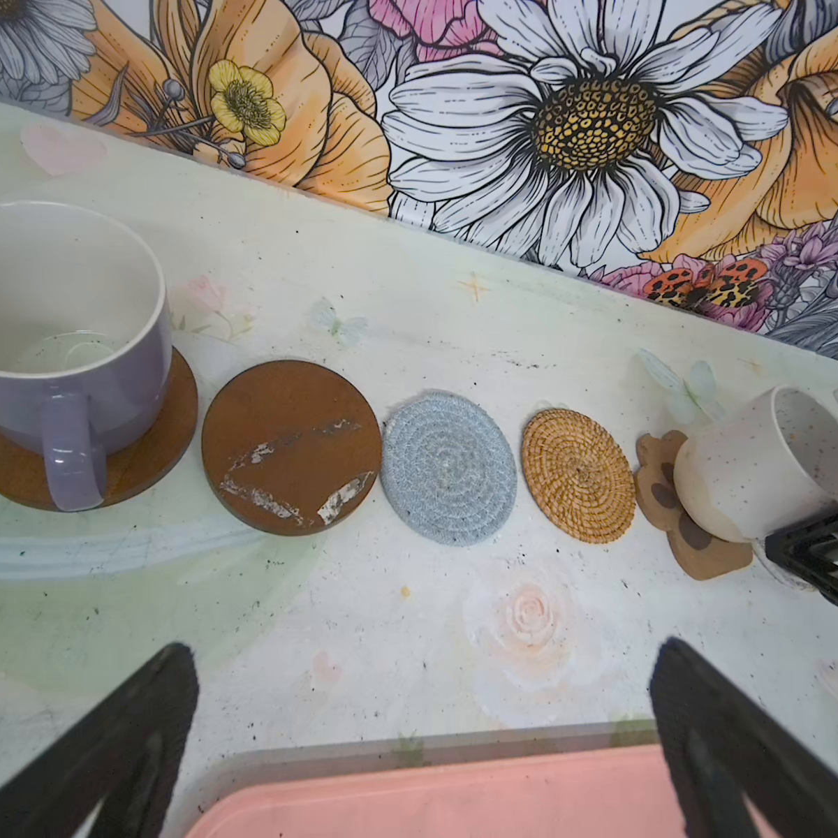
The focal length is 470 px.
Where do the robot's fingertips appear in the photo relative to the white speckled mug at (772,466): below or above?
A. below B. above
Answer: A. below
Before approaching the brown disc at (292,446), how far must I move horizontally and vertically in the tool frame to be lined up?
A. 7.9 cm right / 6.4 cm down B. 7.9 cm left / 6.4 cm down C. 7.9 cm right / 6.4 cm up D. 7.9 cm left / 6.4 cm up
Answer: B. 7.9 cm left / 6.4 cm down
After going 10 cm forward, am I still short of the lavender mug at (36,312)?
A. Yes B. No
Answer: A. Yes
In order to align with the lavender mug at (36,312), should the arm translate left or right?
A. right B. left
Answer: B. left
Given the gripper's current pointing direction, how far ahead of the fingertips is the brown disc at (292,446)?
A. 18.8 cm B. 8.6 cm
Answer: A. 18.8 cm
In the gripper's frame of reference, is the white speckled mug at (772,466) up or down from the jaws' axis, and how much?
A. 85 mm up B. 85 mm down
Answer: B. 85 mm down
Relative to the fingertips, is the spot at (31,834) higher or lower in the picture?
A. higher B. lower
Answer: B. lower
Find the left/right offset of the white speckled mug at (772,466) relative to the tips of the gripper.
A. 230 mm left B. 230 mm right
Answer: B. 230 mm right
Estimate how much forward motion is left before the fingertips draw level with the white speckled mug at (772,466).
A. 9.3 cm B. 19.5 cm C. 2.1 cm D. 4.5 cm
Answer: B. 19.5 cm
